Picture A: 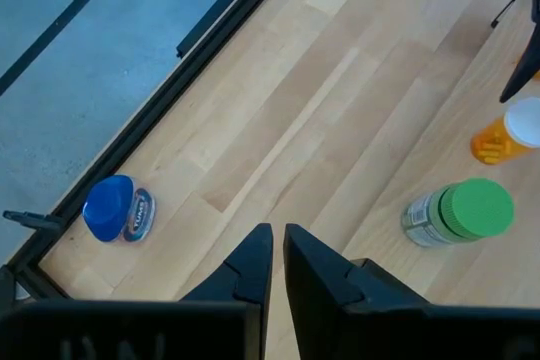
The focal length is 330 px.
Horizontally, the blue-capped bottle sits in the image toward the left.
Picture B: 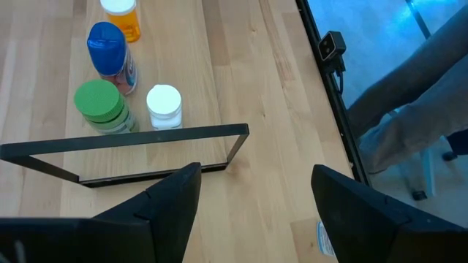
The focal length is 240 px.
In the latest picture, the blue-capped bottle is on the left.
